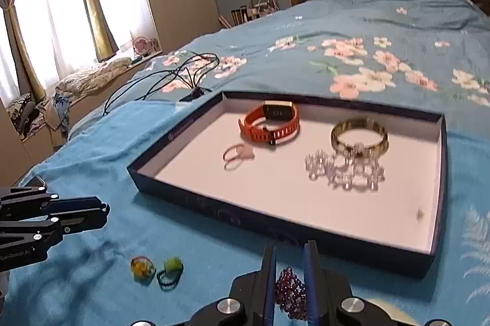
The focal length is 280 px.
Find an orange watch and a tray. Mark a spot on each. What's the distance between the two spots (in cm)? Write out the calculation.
Orange watch: pixel (271, 110), depth ≈ 34.2 cm
Tray: pixel (390, 229), depth ≈ 20.8 cm
Offset across the image ≈ 16.0 cm
Depth offset = 34.2 - 20.8 = 13.4 cm
Distance = √(offset across the image² + depth offset²) = √(16.0² + 13.4²) = 20.9 cm
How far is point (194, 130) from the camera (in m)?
0.35
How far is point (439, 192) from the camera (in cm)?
20.4
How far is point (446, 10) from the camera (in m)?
1.23
